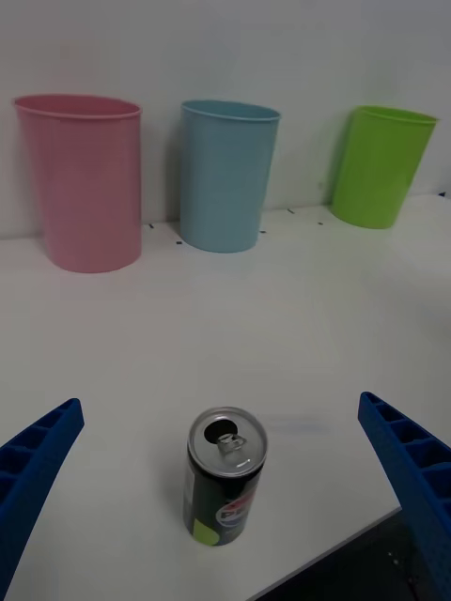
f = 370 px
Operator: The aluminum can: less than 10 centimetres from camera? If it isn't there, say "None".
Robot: No
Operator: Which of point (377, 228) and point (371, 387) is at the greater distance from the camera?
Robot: Point (377, 228) is deeper.
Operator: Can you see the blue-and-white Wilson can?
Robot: No
